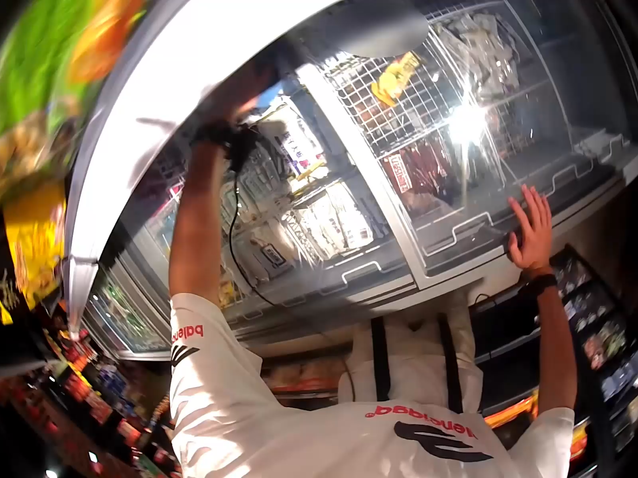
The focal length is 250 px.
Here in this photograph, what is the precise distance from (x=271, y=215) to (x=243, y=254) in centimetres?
19.1

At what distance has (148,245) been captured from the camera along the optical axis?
2.512ft

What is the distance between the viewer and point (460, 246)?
1.544 feet

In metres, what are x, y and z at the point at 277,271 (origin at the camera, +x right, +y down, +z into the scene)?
(-0.140, 0.110, 0.816)

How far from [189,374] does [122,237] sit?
0.777 m

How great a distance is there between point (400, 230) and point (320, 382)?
5.008ft

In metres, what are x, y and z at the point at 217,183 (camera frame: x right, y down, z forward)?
(-0.131, -0.071, 0.292)

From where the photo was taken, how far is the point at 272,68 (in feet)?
1.030

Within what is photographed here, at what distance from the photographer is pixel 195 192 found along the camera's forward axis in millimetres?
262

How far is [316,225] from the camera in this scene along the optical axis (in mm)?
653

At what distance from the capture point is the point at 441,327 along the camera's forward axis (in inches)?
22.24

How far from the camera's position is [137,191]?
843 millimetres

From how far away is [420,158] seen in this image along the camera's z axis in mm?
597

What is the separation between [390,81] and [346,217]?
39.4 cm

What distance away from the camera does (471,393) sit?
380 millimetres

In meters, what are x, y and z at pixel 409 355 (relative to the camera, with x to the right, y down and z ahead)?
(0.207, 0.268, 0.490)
